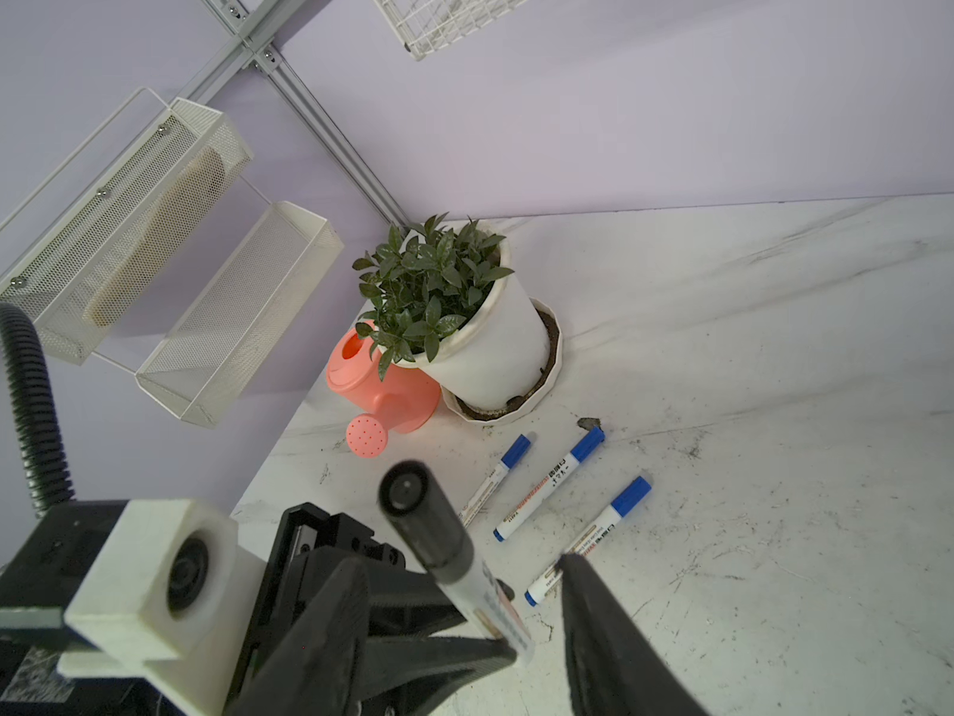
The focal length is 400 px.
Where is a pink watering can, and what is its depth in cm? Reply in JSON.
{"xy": [399, 404], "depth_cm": 47.3}
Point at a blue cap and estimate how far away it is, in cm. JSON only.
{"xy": [637, 490], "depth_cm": 33.1}
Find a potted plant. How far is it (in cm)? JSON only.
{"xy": [454, 317], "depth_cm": 32.4}
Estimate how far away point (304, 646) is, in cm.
6.7
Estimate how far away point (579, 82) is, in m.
0.41
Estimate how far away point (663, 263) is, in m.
0.44
